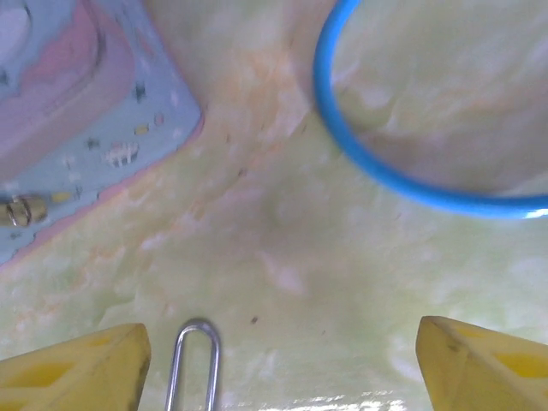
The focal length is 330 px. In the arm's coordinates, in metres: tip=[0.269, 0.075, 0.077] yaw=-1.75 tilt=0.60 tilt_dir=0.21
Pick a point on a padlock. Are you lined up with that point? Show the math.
Padlock: at (194, 368)
Where the gripper would land if it went straight down: (316, 299)
Gap right in the picture ≈ -0.063 m
Gap up in the picture ≈ -0.036 m
Picture right, in the arm's axes = (cos(yaw), sin(yaw)) = (cos(-1.75), sin(-1.75)) = (-0.178, -0.984)
Picture up, in the arm's axes = (-sin(yaw), cos(yaw)) = (0.984, -0.178)
Move = gap right · picture right + gap up · picture up = -0.063 · (-0.178, -0.984) + (-0.036) · (0.984, -0.178) = (-0.024, 0.068) m
Goal = tip + move = (0.269, 0.075) + (-0.024, 0.068) = (0.245, 0.143) m
Distance to move = √((-0.024)² + 0.068²) = 0.072 m
Lined up (within 0.02 m)? 0.072 ≥ 0.02, so no
